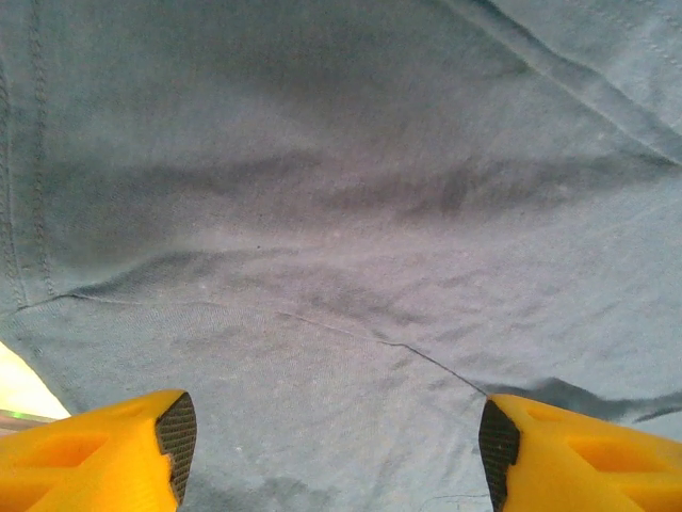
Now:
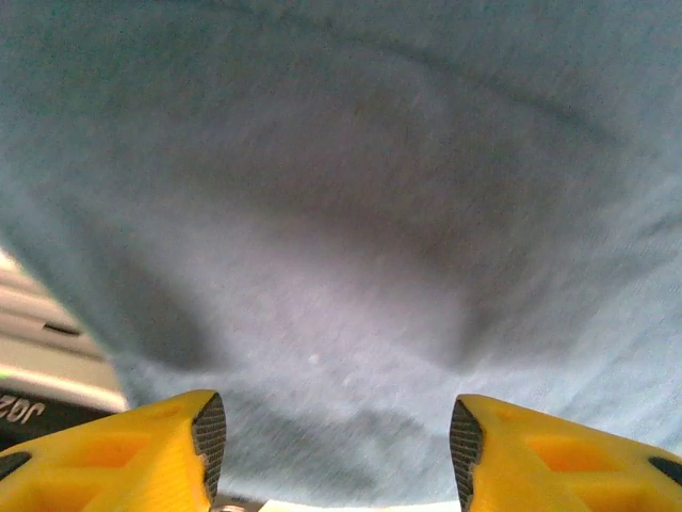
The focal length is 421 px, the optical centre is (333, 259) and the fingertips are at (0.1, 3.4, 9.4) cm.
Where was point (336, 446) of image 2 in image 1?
[253, 505]
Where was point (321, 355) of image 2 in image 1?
[243, 446]
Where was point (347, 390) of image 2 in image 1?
[259, 467]
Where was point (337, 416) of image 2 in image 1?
[253, 485]
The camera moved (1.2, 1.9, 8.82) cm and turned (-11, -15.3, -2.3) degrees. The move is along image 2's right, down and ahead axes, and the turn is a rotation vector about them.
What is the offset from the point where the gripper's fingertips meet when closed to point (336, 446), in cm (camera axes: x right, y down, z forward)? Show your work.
In image 1: (253, 505)
Lens distortion: too large to triangulate
Estimated depth ≈ 12.0 cm
Right of the camera = (x − centre x) × depth / focal length = (336 − 333) × 12.0 / 421 = 0.1 cm
Down from the camera = (y − centre y) × depth / focal length = (446 − 259) × 12.0 / 421 = 5.3 cm
Offset = (right, down, depth) − fingertips = (0.1, 5.3, 12.0) − (0.1, 3.4, 9.4) = (0.0, 1.9, 2.6) cm
Would the fingertips close on that exact spot? no
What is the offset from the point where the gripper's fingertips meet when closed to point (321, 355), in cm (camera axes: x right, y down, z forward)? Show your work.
In image 1: (243, 446)
Lens distortion: small
Without the rotation = (243, 446) rotated by (11, 15.3, 2.3) degrees = (354, 351)
Shift in x = 354 − 321 = 33 px
Pixels from centre = 354 − 333 = 21 px
Depth = (focal length × move right − pixels from centre × move ahead) / shift = (421 × 1.2 − 21 × 8.82) / 33 = (505.2 − 185.22) / 33 = 319.98 / 33 = 9.7 cm
Right of the camera = (x − centre x) × depth / focal length = (321 − 333) × 9.7 / 421 = -0.3 cm
Down from the camera = (y − centre y) × depth / focal length = (355 − 259) × 9.7 / 421 = 2.2 cm
Offset = (right, down, depth) − fingertips = (-0.3, 2.2, 9.7) − (0.1, 3.4, 9.4) = (-0.4, -1.2, 0.3) cm
Would the fingertips close on that exact spot? maybe
